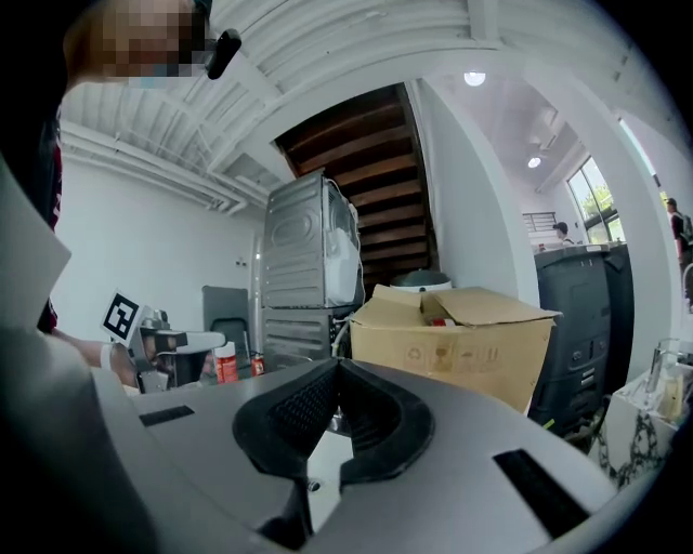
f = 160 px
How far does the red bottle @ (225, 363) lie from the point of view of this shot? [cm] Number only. 37
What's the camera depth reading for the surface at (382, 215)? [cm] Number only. 188
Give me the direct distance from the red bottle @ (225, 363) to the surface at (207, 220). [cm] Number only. 236
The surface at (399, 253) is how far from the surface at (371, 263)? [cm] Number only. 49
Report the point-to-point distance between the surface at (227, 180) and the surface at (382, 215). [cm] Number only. 188
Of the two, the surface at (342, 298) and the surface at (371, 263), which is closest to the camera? surface at (342, 298)
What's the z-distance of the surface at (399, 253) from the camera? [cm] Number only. 222
